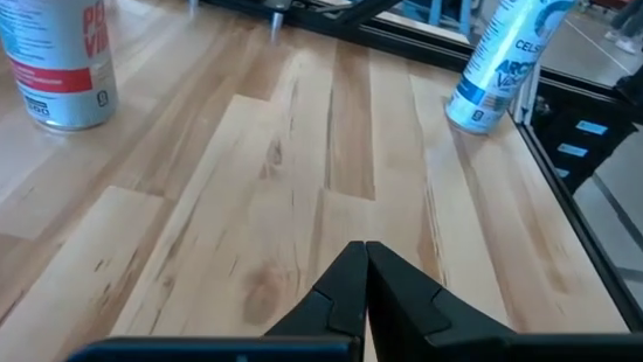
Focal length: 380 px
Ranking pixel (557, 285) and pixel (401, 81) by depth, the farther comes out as pixel (401, 81).
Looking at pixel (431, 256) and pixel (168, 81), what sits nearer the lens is pixel (431, 256).
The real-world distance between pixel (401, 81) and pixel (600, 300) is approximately 311 mm.
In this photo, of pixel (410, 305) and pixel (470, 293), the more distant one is pixel (470, 293).
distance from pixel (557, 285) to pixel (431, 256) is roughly 97 mm
